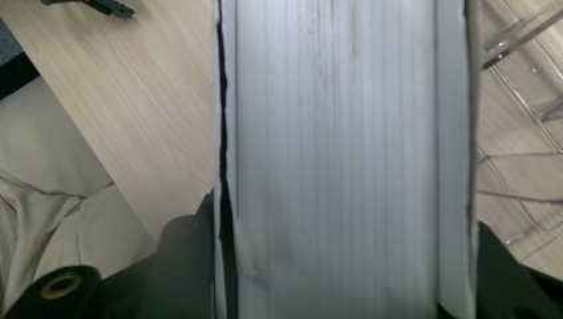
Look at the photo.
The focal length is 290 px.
Tell me whether point (197, 253) is closer to the camera than point (61, 109).
yep
what is distance between point (126, 108) and point (360, 259)
[inches] Reply in plain English.
Roughly 11.7 inches.
Looking at this photo, what's the depth of point (124, 144) (inches)? Reply in plain English.
11.5 inches or so.
What's the camera depth reading for point (295, 75) (inches)? Reply in plain English.
It's about 2.5 inches away.
What distance separates point (485, 247) from the camera (inches)? Reply in plain English.
2.6 inches from the camera.
How far back from the lens is point (126, 108) (inches)? Reply in plain English.
The depth is 11.5 inches.
So is point (360, 259) further from the camera than 1.7 inches, would you say?
yep
Estimate, in the real 3D scene, the distance from point (295, 75) to point (197, 253). [inches] Reply in plain English.
Looks like 1.8 inches.
